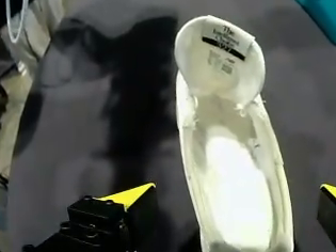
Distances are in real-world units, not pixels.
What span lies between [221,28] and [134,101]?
8.87 inches

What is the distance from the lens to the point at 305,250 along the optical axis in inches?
7.19

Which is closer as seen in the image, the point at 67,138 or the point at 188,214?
the point at 188,214

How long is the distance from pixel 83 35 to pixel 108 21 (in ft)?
0.233

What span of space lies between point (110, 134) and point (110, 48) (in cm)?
20.3

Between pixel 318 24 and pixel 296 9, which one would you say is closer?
pixel 318 24

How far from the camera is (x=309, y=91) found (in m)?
0.273

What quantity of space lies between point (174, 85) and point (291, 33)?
23.5cm

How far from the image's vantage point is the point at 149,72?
1.211 feet

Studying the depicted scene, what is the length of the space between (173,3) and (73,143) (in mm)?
373

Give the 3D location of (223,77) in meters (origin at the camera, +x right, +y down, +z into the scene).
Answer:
(0.047, -0.042, 0.187)

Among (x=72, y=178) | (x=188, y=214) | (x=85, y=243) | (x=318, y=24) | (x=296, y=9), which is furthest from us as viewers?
(x=296, y=9)

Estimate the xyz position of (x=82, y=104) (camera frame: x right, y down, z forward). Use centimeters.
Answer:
(-15.2, -3.4, 37.5)

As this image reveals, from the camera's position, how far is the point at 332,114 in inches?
9.64

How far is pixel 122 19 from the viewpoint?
0.490 m

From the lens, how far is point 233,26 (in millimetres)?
133

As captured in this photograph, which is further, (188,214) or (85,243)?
(188,214)

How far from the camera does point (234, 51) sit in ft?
0.494

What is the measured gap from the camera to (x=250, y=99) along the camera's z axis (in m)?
0.162

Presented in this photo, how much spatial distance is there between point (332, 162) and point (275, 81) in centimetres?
14.5

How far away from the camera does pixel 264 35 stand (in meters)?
0.350

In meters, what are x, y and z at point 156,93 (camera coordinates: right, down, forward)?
(-0.019, -0.049, 0.342)

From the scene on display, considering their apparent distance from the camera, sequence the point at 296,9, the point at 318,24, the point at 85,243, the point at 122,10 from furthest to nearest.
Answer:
the point at 122,10 → the point at 296,9 → the point at 318,24 → the point at 85,243
